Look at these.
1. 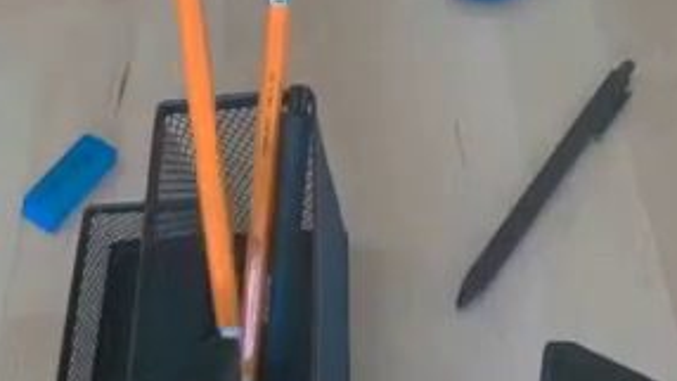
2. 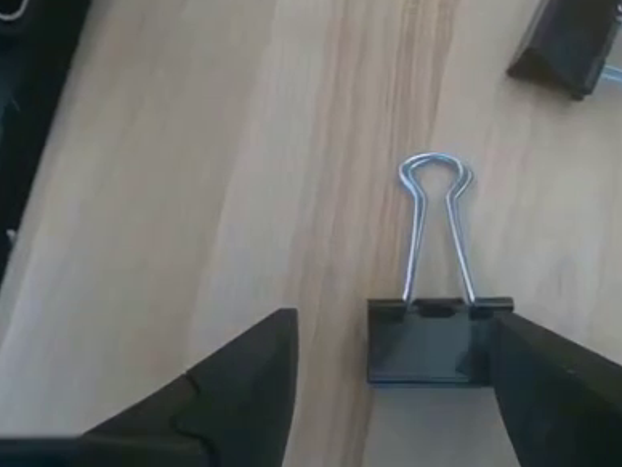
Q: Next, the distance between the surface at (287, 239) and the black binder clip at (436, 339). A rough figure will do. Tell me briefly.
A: Somewhere around 43 millimeters.
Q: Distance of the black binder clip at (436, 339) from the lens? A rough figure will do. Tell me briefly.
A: 113 millimeters from the camera.
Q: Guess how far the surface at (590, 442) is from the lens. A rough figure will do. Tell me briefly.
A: It's roughly 66 millimeters from the lens.
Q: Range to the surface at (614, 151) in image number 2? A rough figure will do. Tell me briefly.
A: I'd say 124 millimeters.
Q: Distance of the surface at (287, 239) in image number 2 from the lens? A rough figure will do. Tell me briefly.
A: 129 millimeters or so.
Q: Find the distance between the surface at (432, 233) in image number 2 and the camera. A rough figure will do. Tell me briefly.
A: That's 126 millimeters.
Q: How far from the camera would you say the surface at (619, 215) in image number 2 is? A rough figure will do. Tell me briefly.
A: The camera is 122 millimeters from the surface at (619, 215) in image number 2.
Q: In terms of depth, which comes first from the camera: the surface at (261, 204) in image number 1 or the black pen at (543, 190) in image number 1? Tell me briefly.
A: That would be the surface at (261, 204) in image number 1.
